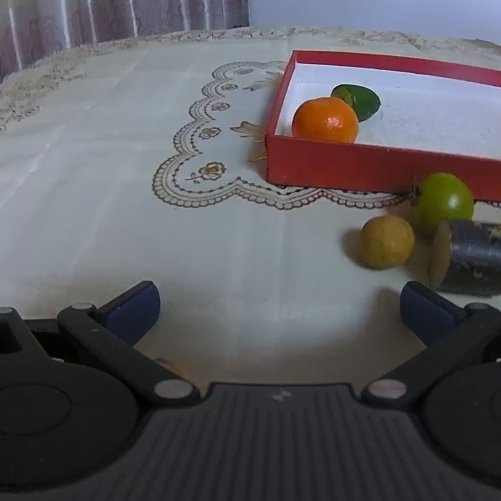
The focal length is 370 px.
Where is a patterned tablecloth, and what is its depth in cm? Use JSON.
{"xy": [70, 179], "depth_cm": 23.1}
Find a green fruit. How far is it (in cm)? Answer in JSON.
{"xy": [444, 199], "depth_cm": 16.9}
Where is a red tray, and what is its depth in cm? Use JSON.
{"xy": [389, 168], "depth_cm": 20.1}
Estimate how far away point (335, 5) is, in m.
1.091
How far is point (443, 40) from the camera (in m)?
0.575
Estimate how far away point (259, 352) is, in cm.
13.4
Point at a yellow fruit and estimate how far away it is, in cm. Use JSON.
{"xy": [387, 241], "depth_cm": 15.6}
